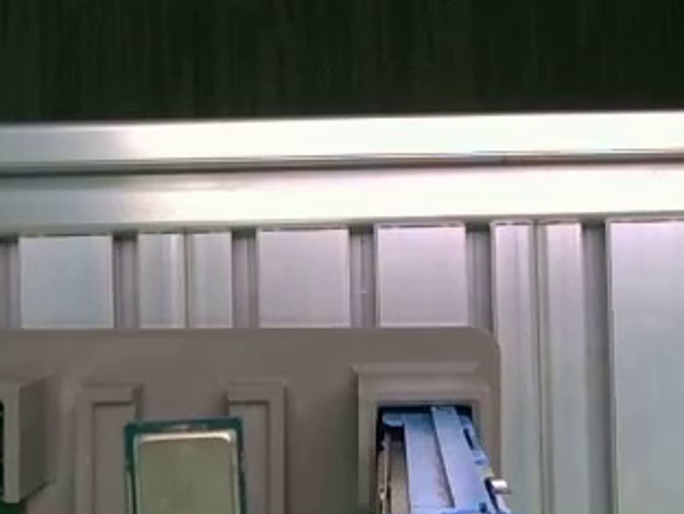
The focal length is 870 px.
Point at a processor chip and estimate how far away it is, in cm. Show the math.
Position in the image: (186, 491)
Opposite edges: (129, 483), (240, 477)
Size in pixels = √((240 - 129)² + (483 - 477)²) = 111 px
Physical size ≈ 3.5 cm
Distance = focal length × physical size / size in pixels = 870 × 3.5 / 111 = 27.4 cm
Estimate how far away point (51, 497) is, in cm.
27.8
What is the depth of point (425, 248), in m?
0.294
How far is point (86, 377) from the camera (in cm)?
27.9
